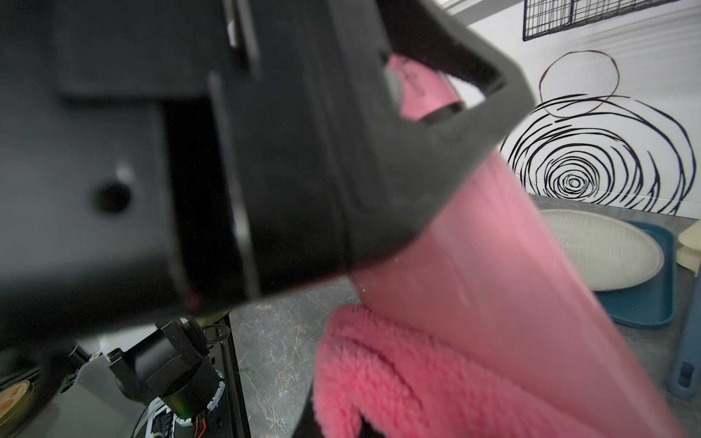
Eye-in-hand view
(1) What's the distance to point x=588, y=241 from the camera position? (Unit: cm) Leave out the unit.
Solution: 39.9
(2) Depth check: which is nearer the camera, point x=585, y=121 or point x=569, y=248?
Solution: point x=569, y=248
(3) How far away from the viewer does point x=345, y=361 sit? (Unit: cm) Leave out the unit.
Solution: 6.4
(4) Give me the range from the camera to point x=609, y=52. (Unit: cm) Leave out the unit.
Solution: 43.3
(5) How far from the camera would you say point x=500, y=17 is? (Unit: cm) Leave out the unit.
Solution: 54.1
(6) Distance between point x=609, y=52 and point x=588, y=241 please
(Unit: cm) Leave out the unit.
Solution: 32.0
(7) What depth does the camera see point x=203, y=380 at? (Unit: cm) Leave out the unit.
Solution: 33.8
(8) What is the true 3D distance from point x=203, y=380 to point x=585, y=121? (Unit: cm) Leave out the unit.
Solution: 80.3
